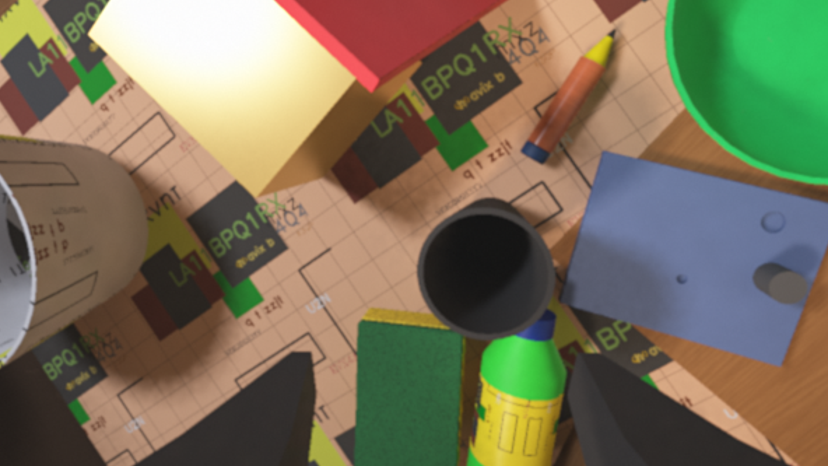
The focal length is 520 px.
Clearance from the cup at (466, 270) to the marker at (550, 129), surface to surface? Approx. 3.1cm.
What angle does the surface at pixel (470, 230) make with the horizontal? Approx. 0°.
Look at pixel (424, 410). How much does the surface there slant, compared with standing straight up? Approx. 90°.
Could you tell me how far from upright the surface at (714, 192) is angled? Approx. 90°.
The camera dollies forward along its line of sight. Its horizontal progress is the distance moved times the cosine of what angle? Approx. 75°.
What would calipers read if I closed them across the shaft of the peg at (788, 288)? Approx. 1.9cm.
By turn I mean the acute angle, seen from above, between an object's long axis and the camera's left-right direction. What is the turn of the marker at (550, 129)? Approx. 59°.
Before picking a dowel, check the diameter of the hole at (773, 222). Approx. 1.3cm.
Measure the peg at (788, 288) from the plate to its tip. Approx. 2.0cm.
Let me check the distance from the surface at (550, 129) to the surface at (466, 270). Approx. 10.2cm.
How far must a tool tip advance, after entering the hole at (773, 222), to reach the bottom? Approx. 0.3cm.
